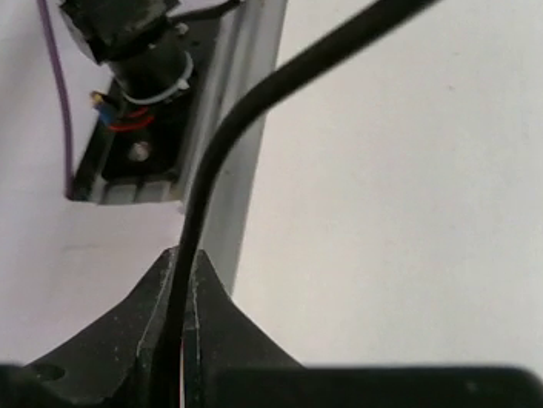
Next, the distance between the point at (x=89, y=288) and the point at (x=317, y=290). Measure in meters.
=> The distance is about 0.163 meters.
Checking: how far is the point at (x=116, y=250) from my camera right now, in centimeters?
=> Maybe 42.9 centimeters.
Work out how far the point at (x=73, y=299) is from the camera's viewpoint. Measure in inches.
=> Somewhere near 16.2 inches.
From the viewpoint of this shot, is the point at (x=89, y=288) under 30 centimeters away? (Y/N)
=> N.
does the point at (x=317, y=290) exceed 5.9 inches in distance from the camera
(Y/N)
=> Y.
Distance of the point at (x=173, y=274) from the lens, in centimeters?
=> Maybe 12.1 centimeters.
